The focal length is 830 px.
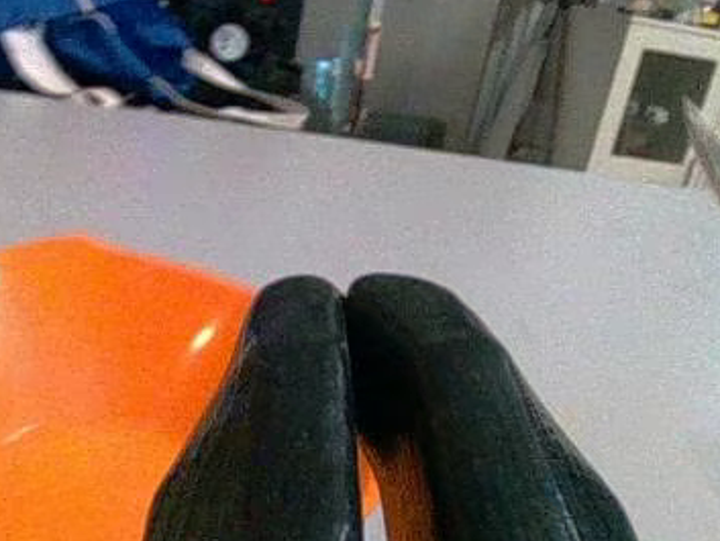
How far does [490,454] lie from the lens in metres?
0.066

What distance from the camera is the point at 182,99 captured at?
2.812 ft

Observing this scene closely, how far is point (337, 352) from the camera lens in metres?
0.080

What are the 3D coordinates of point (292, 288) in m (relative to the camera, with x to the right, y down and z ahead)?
(-0.008, 0.002, 0.092)

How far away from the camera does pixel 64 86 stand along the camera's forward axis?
30.93 inches

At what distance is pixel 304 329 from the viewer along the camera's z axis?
0.270 feet

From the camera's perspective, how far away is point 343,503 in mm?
63

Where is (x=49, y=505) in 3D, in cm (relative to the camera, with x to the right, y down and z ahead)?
(-9.7, 7.3, 25.4)

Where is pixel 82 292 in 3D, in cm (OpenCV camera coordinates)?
(-10.6, 0.9, 30.9)

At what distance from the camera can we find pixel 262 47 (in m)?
1.076

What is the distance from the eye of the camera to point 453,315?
0.086 meters

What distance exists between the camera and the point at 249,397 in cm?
7.3
